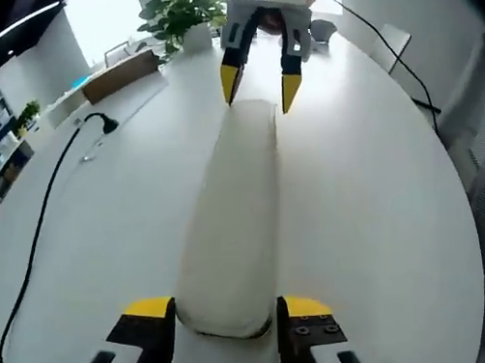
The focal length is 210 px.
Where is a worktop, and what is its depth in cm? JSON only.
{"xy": [377, 212], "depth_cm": 14.6}
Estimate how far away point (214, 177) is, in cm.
15.3
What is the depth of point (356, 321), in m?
0.104
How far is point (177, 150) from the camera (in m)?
0.246
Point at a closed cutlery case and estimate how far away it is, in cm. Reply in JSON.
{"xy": [234, 227], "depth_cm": 12.7}
